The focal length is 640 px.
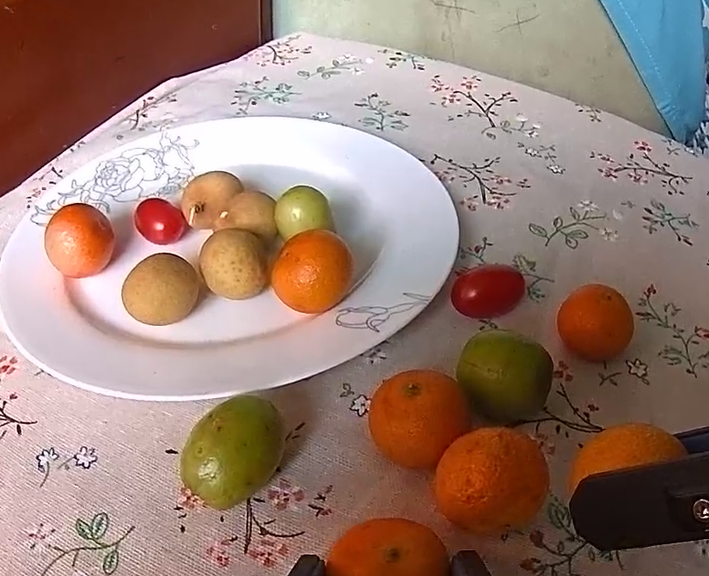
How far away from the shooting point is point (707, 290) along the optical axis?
0.266 m

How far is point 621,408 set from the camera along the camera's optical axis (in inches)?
8.58

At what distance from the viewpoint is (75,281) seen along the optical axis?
0.849 ft

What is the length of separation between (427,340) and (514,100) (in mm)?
220

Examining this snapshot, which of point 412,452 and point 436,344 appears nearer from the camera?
point 412,452

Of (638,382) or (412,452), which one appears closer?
(412,452)

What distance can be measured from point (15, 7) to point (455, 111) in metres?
0.267

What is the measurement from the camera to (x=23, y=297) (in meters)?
0.243

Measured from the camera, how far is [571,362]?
23.4 centimetres

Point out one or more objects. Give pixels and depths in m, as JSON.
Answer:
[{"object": "white plate", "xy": [394, 208], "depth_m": 0.294}, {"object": "red tomato", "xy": [488, 291], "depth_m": 0.245}]

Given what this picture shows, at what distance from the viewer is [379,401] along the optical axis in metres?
0.194

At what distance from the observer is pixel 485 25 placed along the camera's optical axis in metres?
0.409

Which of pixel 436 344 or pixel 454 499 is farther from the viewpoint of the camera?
pixel 436 344

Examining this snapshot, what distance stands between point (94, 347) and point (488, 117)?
26.8cm

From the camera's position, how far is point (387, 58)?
434mm

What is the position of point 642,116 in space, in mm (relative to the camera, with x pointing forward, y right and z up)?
(380, 183, 119)

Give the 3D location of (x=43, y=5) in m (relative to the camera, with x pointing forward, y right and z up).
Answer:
(0.311, -0.175, 0.169)

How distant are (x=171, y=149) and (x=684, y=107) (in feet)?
1.036
